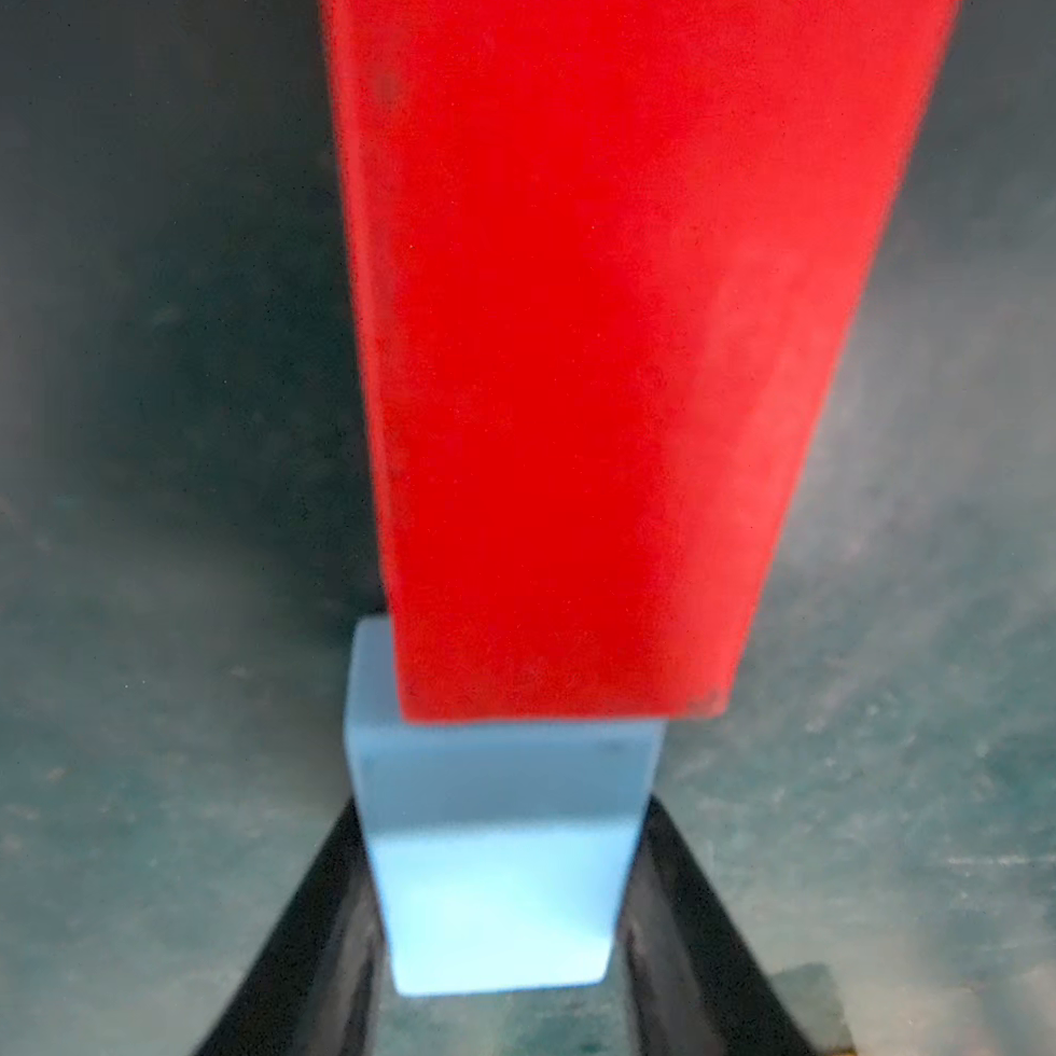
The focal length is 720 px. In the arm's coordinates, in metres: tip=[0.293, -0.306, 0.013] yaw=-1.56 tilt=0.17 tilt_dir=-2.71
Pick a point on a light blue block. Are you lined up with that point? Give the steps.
Light blue block: pixel (494, 878)
Spot straight below the gripper: (507, 843)
Offset right in the picture ≈ -0.002 m
Offset up in the picture ≈ 0.012 m, ignoring height (the point only appears below the landing spot because of the viewpoint)
Picture right, in the arm's axes = (cos(yaw), sin(yaw)) = (cos(-1.56), sin(-1.56)) = (0.011, -1.000)
Picture up, in the arm's axes = (-sin(yaw), cos(yaw)) = (1.000, 0.011)
Move = offset right * picture right + offset up * picture up = -0.002 * (0.011, -1.000) + 0.012 * (1.000, 0.011) = (0.012, 0.002) m
Goal = tip + move = (0.293, -0.306) + (0.012, 0.002) = (0.305, -0.304) m
Distance to move = sqrt(0.012^2 + 0.002^2) = 0.012 m
Lined up (within 0.02 m)? 0.012 < 0.02, so yes
